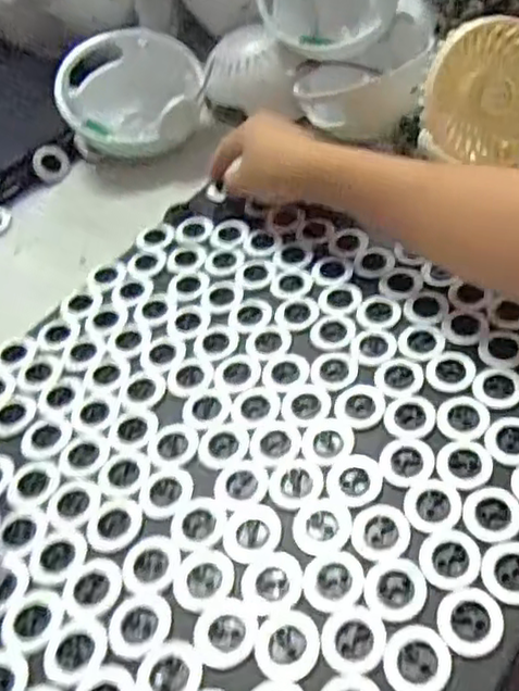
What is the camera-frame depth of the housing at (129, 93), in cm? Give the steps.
Edges: (53, 93), (201, 93)
Real span parallel to the image plane: about 12.3 cm
Span in the image = 201 - 53 = 148 px
Focal length: about 730 px
Distance from the camera = focal length * real span / span in the image = 730 * 12.3 / 148 = 60.7 cm
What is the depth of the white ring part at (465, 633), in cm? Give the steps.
Edges: (470, 587), (470, 658)
Real span parallel to the image plane: about 3.1 cm
Span in the image = 658 - 587 = 71 px
Distance from the camera = focal length * real span / span in the image = 730 * 3.1 / 71 = 31.9 cm
